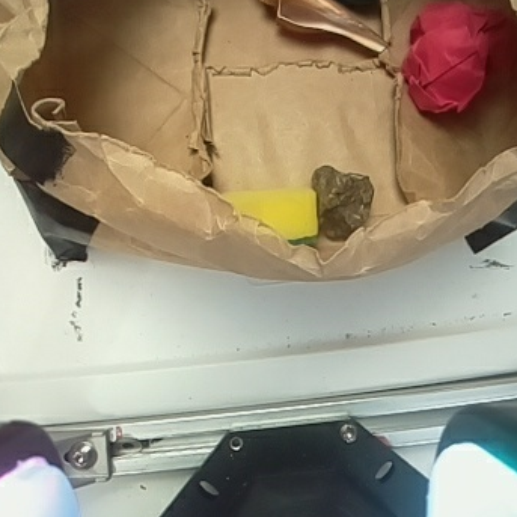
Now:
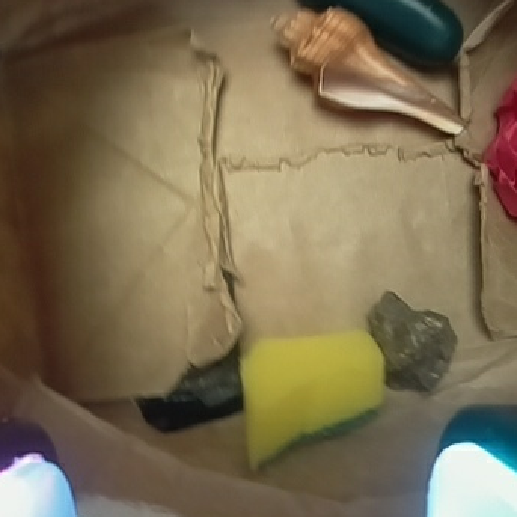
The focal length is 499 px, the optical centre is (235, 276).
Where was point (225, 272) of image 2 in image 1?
[205, 140]
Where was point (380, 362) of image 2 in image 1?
[314, 201]
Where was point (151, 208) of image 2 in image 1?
[155, 99]
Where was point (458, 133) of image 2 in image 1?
[381, 51]
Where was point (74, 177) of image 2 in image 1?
[101, 76]
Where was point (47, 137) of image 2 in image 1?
[84, 48]
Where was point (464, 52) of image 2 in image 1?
out of view
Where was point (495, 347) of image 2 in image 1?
[407, 206]
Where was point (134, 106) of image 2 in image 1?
[148, 28]
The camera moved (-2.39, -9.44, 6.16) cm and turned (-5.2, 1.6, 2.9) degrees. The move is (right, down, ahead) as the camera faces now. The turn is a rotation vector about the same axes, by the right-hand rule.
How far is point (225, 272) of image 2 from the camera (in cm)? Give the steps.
Match in image 1: (205, 140)
Lens distortion: small
Without the rotation = (205, 140) rotated by (5.2, -1.6, -2.9) degrees = (182, 92)
Disparity in y = 92 - 272 = -180 px
Pixels from centre = 92 - 276 = -184 px
Depth = (focal length × move down - pixels from centre × move ahead) / disparity = (499 × (-9.44) - (-184) × 6.16) / (-180) = (-4710.56 - (-1133.44)) / (-180) = -3577.12 / (-180) = 19.9 cm
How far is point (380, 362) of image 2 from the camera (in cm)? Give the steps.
Match in image 1: (314, 201)
Lens distortion: small
Without the rotation = (314, 201) rotated by (5.2, -1.6, -2.9) degrees = (296, 151)
Disparity in y = 151 - 362 = -211 px
Pixels from centre = 151 - 276 = -125 px
Depth = (focal length × move down - pixels from centre × move ahead) / disparity = (499 × (-9.44) - (-125) × 6.16) / (-211) = (-4710.56 - (-770)) / (-211) = -3940.56 / (-211) = 18.7 cm
